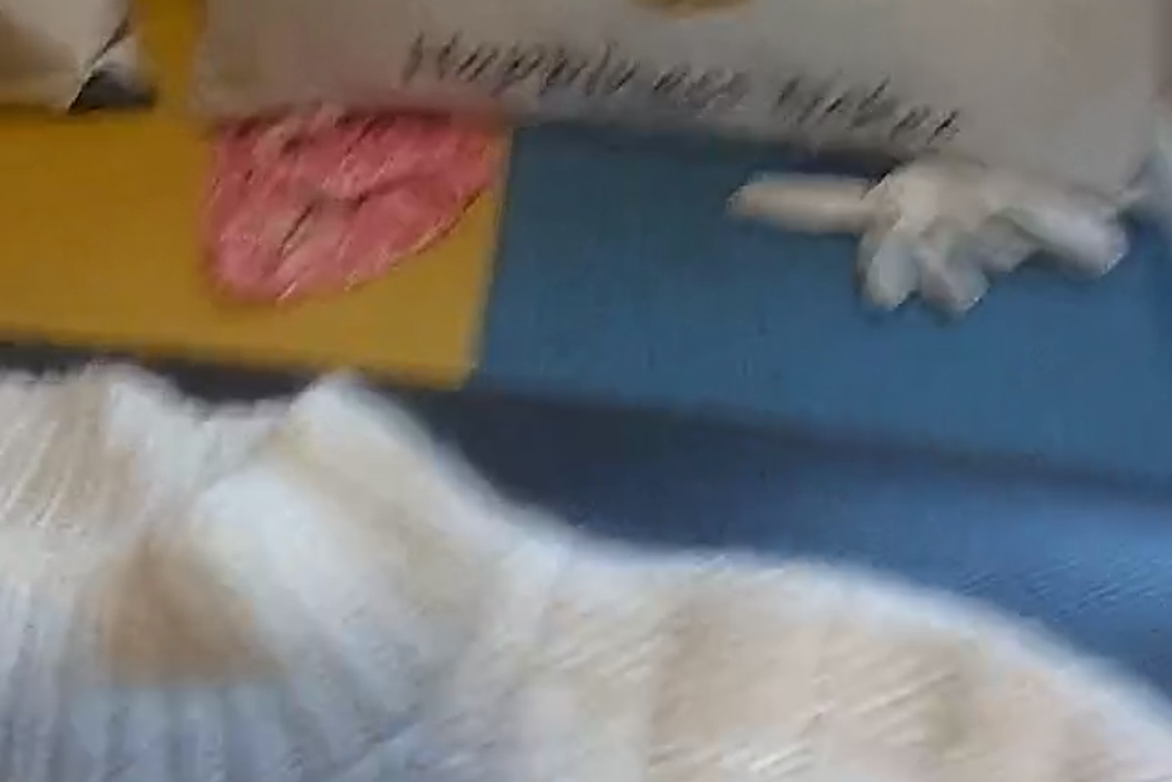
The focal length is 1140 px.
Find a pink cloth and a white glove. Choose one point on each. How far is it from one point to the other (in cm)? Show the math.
Pink cloth: at (321, 203), depth ≈ 52.1 cm
White glove: at (933, 227), depth ≈ 49.6 cm
Gap in the image plane ≈ 29.2 cm
Depth gap = 52.1 − 49.6 = 2.5 cm
Straight-line distance = √(gap in the image plane² + depth gap²) = √(29.2² + 2.5²) = 29.3 cm
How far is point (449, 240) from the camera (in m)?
0.517
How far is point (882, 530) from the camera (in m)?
0.186
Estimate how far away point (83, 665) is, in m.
0.158
